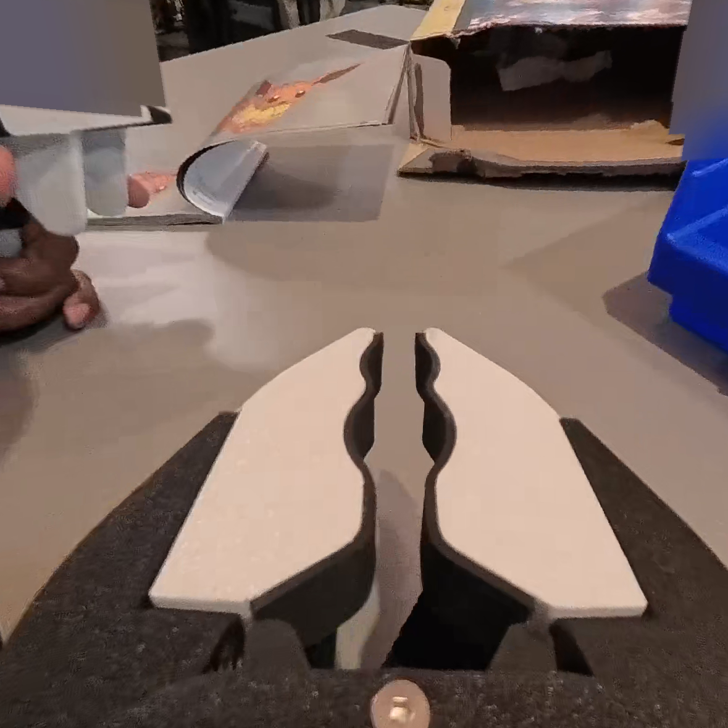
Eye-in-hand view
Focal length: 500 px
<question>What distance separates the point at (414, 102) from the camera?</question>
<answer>The depth is 42 centimetres.</answer>
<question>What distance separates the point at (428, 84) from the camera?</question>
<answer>The depth is 40 centimetres.</answer>
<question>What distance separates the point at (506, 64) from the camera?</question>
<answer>The depth is 49 centimetres.</answer>
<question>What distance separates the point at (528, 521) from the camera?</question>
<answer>The depth is 7 centimetres.</answer>
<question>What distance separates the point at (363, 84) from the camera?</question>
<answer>The depth is 34 centimetres.</answer>
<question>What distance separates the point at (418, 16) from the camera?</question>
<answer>The depth is 78 centimetres.</answer>
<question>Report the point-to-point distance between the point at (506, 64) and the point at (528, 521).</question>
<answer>Best guess: 54 centimetres.</answer>
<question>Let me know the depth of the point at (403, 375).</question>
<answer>Its depth is about 24 centimetres.</answer>
